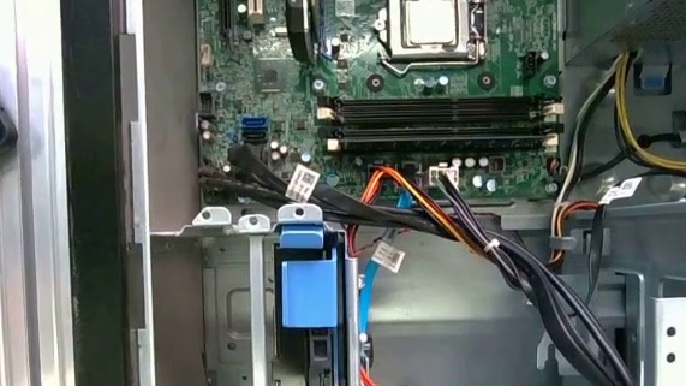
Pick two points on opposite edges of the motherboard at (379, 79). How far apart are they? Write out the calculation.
Physical size ≈ 24.5 cm
Opposite edges: (200, 79), (559, 79)
Size in the image = 559 - 200 = 359 px
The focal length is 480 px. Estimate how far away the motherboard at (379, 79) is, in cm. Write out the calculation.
Distance from the camera = focal length × physical size / size in the image = 480 × 24.5 / 359 = 32.8 cm
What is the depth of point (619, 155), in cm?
32.9
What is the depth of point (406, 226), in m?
0.27
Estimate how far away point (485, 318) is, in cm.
34.7
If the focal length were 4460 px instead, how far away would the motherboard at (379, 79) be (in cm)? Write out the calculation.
Distance from the camera = focal length × physical size / size in the image = 4460 × 24.5 / 359 = 304.4 cm
